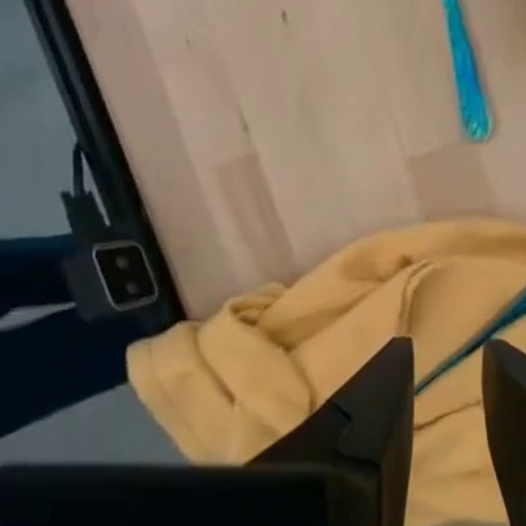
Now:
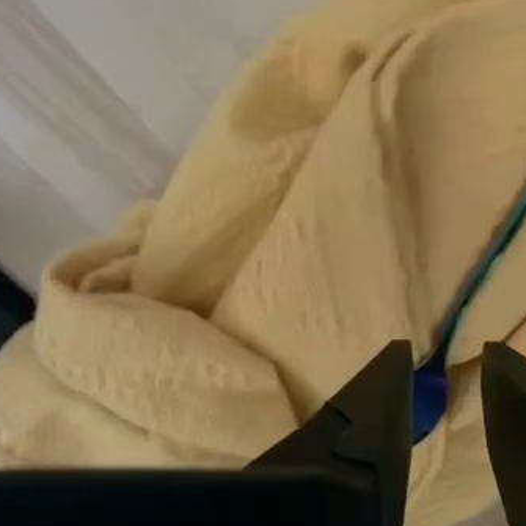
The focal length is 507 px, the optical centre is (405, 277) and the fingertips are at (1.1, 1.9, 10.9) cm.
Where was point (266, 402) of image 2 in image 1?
[299, 409]
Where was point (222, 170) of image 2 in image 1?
[324, 287]
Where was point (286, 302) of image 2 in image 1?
[330, 360]
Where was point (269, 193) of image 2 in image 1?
[342, 306]
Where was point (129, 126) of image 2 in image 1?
[283, 246]
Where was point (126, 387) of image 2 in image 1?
[235, 373]
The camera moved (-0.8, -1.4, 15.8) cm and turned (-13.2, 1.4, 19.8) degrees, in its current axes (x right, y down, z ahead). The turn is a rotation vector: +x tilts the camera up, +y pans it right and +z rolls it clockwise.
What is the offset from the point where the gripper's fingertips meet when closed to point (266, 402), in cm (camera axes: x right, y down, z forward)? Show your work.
In image 1: (299, 409)
Lens distortion: small
Without the rotation = (299, 409) rotated by (13.2, -1.4, -19.8) degrees = (320, 321)
Disparity in y = 321 - 402 = -81 px
Pixels from centre = 321 - 277 = 44 px
Depth = (focal length · move down - pixels from centre · move ahead) / disparity = (507 · (-1.4) - 44 · 15.8) / (-81) = (-709.8 - 695.2) / (-81) = -1405 / (-81) = 17.3 cm
Right of the camera = (x - centre x) · depth / focal length = (266 - 405) · 17.3 / 507 = -4.7 cm
Down from the camera = (y - centre y) · depth / focal length = (402 - 277) · 17.3 / 507 = 4.3 cm
From the fingertips = (right, down, depth) - fingertips = (-4.7, 4.3, 17.3) - (1.1, 1.9, 10.9) = (-5.8, 2.4, 6.4) cm
Would closing now pinch that exact spot? no
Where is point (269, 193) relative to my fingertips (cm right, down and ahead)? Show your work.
In image 1: (342, 306)
Lens distortion: small
Without the rotation = (342, 306) rotated by (13.2, -1.4, -19.8) degrees = (323, 213)
Disparity in x = 323 - 269 = 54 px
Pixels from centre = 323 - 405 = -82 px
Depth = (focal length · move right - pixels from centre · move ahead) / disparity = (507 · (-0.8) - (-82) · 15.8) / 54 = (-405.6 - (-1295.6)) / 54 = 890 / 54 = 16.5 cm
Right of the camera = (x - centre x) · depth / focal length = (269 - 405) · 16.5 / 507 = -4.4 cm
Down from the camera = (y - centre y) · depth / focal length = (193 - 277) · 16.5 / 507 = -2.7 cm
From the fingertips = (right, down, depth) - fingertips = (-4.4, -2.7, 16.5) - (1.1, 1.9, 10.9) = (-5.5, -4.6, 5.6) cm
Would closing now pinch that exact spot? no
